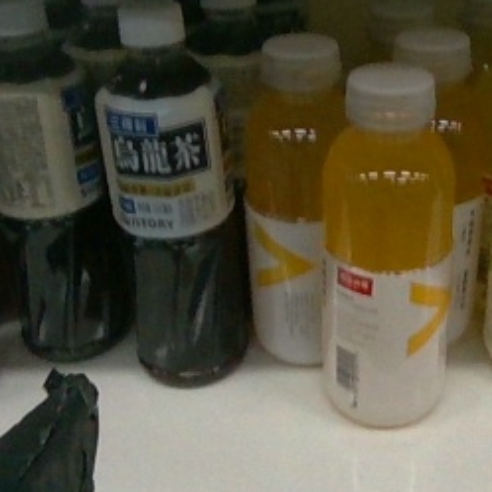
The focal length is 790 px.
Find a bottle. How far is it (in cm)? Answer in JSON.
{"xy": [390, 166], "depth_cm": 35.6}
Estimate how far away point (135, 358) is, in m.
0.46
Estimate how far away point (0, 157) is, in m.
0.40
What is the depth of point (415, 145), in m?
0.36
